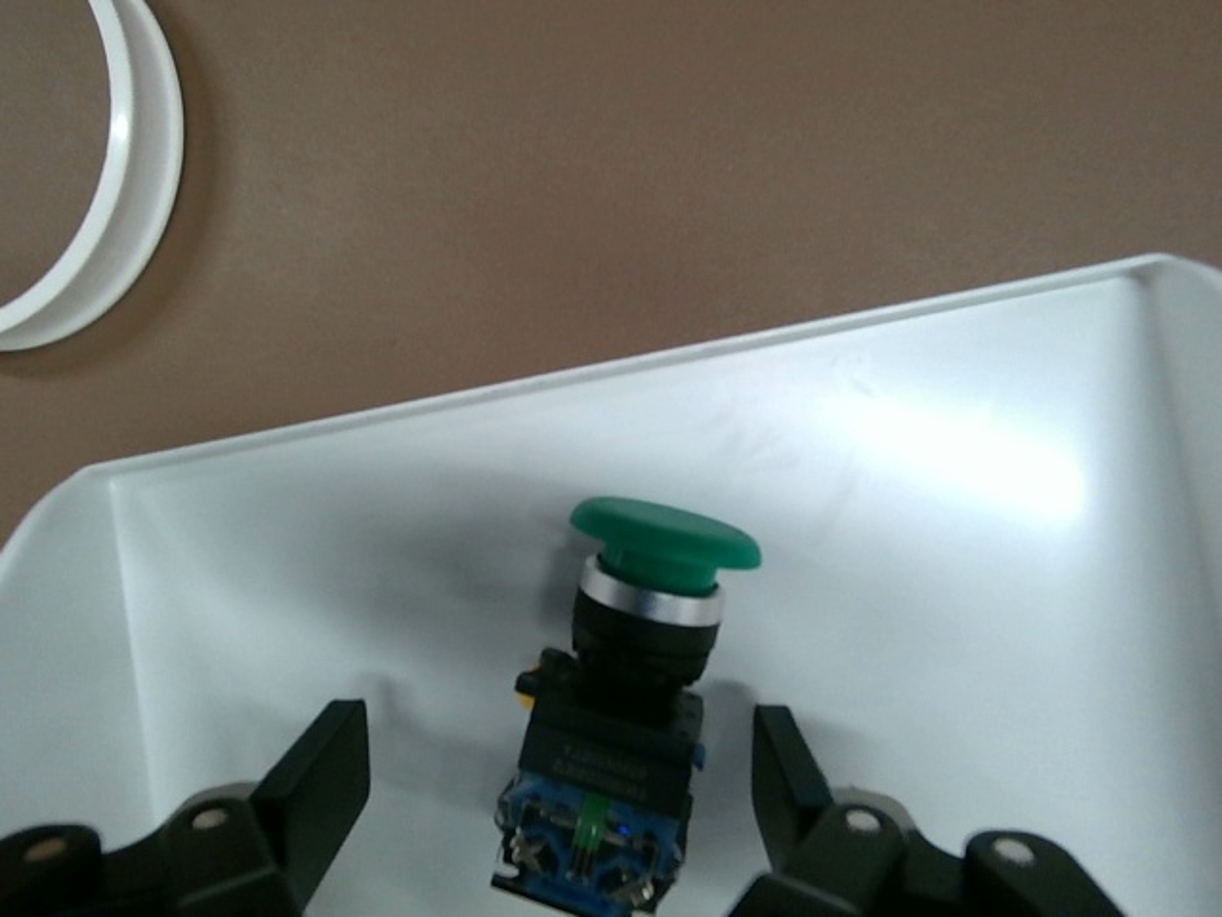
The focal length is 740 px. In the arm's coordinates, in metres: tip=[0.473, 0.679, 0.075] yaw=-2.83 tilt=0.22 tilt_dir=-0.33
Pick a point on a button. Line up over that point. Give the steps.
Button: at (636, 673)
Going straight down, the gripper lands at: (567, 730)
Error right in the image ≈ 0.018 m
Error up in the image ≈ 0.016 m
Image right, in the arm's axes = (cos(yaw), sin(yaw)) = (cos(-2.83), sin(-2.83)) = (-0.952, -0.307)
Image up, in the arm's axes = (-sin(yaw), cos(yaw)) = (0.307, -0.952)
Move = error right * image right + error up * image up = 0.018 * (-0.952, -0.307) + 0.016 * (0.307, -0.952) = (-0.012, -0.021) m
Goal = tip + move = (0.473, 0.679) + (-0.012, -0.021) = (0.461, 0.658) m
Distance to move = sqrt((-0.012)^2 + (-0.021)^2) = 0.024 m
Lined up to begin with (within 0.02 m)? 0.024 >= 0.02, so no
